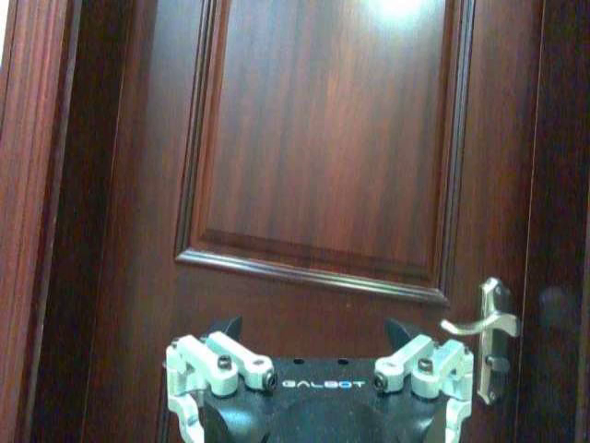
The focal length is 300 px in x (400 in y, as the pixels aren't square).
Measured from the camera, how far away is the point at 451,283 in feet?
1.506

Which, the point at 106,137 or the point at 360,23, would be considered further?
the point at 360,23

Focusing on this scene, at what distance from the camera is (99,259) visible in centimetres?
44.5

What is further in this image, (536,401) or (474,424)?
(474,424)

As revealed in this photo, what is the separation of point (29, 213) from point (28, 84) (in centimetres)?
11.8

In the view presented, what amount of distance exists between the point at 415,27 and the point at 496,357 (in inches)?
15.72

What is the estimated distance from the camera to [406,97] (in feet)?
1.553

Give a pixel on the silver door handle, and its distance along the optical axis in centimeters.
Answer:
[484, 337], 44.2 centimeters

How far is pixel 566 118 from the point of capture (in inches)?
16.41

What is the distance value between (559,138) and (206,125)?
51.7 centimetres

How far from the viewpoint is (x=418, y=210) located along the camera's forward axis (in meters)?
0.465

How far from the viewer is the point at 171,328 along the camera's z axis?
1.489ft

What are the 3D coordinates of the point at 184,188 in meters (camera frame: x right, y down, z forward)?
(-0.174, -0.044, 0.464)

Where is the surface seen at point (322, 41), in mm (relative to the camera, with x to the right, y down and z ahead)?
(38, -220, 477)

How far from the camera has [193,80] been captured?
1.544ft

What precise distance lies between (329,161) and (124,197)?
0.317 m

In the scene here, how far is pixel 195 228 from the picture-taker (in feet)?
1.516
